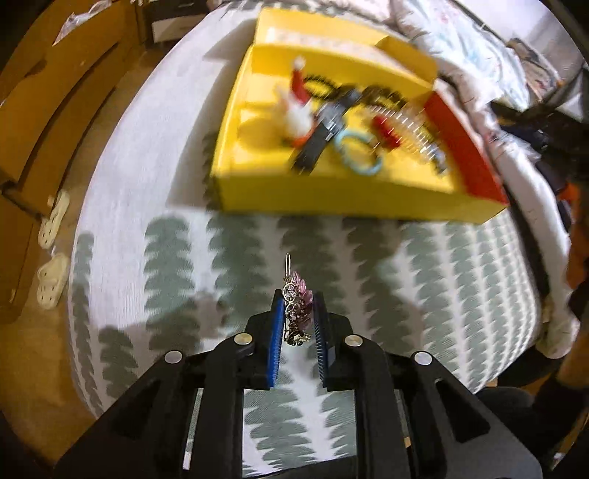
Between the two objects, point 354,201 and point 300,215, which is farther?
point 300,215

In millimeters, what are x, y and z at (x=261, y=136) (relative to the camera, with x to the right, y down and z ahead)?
(-39, -116, 233)

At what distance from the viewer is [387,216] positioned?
218 millimetres

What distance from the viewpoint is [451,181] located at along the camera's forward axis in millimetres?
261

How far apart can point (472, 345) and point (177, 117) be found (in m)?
0.47

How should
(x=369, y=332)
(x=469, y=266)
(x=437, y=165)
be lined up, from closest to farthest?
(x=369, y=332) → (x=469, y=266) → (x=437, y=165)

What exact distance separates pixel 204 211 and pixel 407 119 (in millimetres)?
275

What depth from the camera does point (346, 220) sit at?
0.742 ft

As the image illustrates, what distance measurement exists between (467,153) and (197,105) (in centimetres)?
39.1

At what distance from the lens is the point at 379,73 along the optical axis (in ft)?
0.94

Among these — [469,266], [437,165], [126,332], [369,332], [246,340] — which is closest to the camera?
[246,340]

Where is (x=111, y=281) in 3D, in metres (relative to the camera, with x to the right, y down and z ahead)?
(-0.171, 0.038, 0.158)

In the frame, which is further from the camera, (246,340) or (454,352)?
(454,352)

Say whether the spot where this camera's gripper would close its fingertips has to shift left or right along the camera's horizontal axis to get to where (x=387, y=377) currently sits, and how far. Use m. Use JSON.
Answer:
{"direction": "right", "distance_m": 0.028}

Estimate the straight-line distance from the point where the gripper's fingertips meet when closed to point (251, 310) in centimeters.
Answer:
6.4

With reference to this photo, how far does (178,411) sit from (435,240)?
27.4cm

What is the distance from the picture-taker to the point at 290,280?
0.432 ft

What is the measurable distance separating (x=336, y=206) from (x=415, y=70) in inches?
16.18

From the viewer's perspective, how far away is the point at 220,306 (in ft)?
0.57

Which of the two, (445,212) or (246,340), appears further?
(445,212)

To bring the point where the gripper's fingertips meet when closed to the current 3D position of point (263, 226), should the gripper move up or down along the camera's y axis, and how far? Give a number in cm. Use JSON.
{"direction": "up", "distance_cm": 4.7}

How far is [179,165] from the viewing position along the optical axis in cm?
20.2

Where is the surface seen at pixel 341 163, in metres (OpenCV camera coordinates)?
(0.049, -0.082, 0.232)

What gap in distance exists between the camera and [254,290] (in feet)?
0.61

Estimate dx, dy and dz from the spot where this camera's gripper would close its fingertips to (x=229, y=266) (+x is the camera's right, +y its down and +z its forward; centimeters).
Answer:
(-5.6, -1.3, 5.5)

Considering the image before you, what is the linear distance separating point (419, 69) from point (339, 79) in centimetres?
20.1

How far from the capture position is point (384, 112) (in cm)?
25.3
